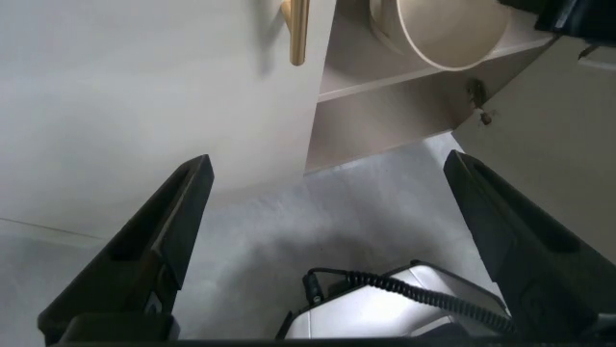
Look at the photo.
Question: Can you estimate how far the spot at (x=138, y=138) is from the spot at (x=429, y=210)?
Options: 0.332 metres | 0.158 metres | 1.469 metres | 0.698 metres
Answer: 0.698 metres

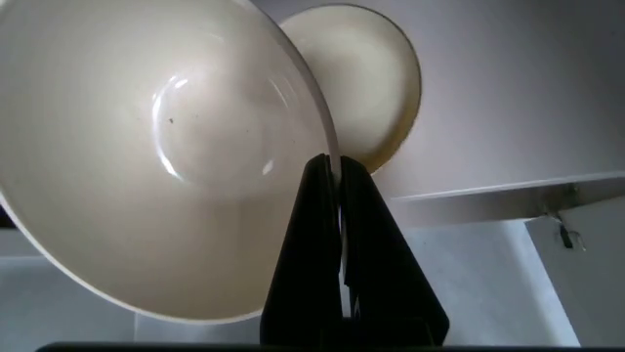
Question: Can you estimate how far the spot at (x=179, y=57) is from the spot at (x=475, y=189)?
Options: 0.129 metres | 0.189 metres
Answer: 0.189 metres

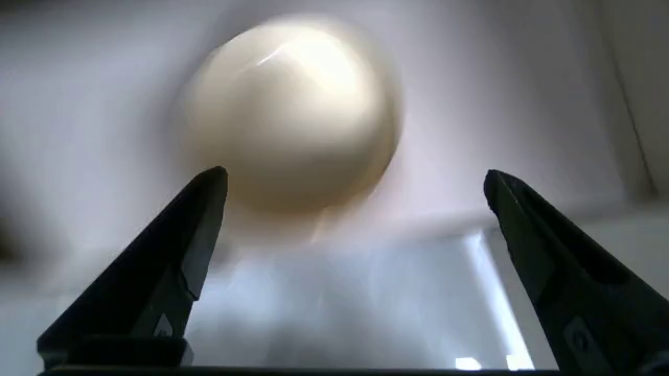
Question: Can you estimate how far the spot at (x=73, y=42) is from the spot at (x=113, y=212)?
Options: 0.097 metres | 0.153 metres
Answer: 0.153 metres

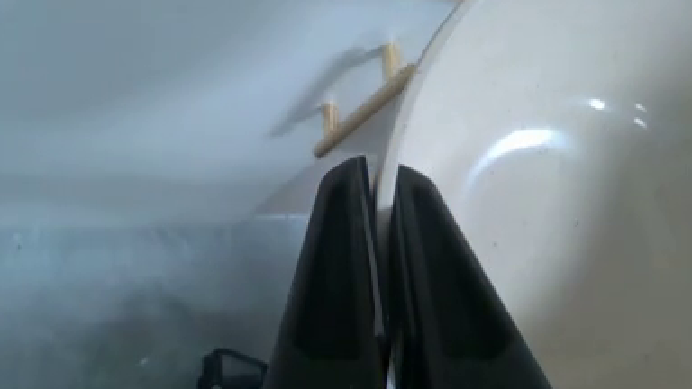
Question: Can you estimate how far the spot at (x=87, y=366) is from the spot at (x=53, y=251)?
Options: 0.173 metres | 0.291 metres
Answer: 0.173 metres

